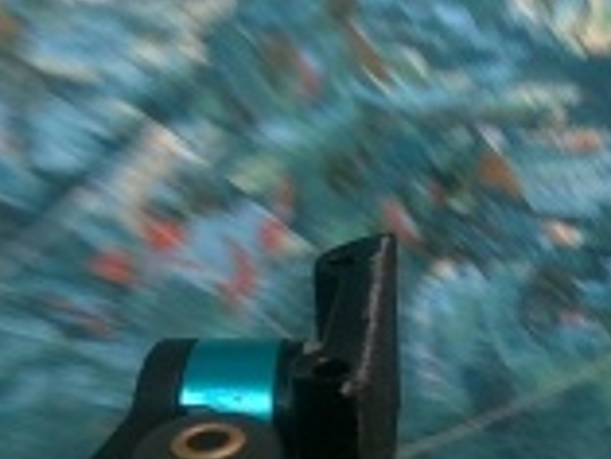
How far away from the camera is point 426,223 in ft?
0.57

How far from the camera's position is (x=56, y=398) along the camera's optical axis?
158 mm

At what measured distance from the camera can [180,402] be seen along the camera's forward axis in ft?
0.28

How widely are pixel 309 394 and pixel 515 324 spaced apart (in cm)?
8.9

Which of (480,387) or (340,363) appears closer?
(340,363)

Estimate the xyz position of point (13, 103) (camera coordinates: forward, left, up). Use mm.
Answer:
(196, 62, 27)

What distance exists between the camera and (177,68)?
20.0cm

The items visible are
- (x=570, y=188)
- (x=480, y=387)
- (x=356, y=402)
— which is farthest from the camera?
(x=570, y=188)

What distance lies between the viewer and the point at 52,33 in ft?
0.68

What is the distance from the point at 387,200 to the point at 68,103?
0.240 feet

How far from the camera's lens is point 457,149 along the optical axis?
18.3 cm

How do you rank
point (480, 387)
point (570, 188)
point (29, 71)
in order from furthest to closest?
1. point (29, 71)
2. point (570, 188)
3. point (480, 387)

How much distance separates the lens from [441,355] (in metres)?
0.16

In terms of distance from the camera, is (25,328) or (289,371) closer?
(289,371)

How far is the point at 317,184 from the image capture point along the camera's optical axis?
18.1 cm

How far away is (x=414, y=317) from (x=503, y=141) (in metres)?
0.05

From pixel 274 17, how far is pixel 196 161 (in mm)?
45

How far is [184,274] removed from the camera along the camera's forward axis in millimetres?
171

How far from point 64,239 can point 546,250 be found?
0.10 meters

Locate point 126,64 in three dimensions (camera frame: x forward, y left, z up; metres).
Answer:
(0.201, 0.039, 0.036)

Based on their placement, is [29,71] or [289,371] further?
[29,71]

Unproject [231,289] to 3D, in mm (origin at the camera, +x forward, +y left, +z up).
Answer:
(168, 14, -12)

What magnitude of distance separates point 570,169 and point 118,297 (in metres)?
0.10
